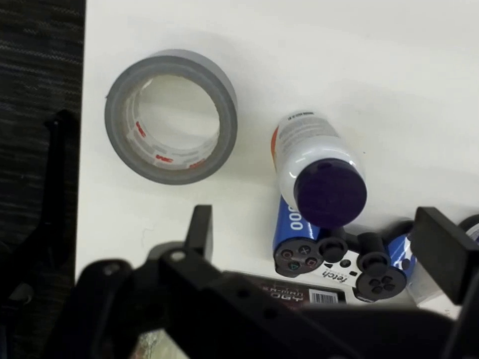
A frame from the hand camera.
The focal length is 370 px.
> If a robot that mixes up left and right were told to grab the one on the left in this view, which of the grey masking tape or the white plastic bottle near column 320, row 177 would it grab?
the white plastic bottle
> Suppose the camera were aimed squarely at the white plastic bottle near column 320, row 177. Which way, left or right, should it pan to center the grey masking tape?
left
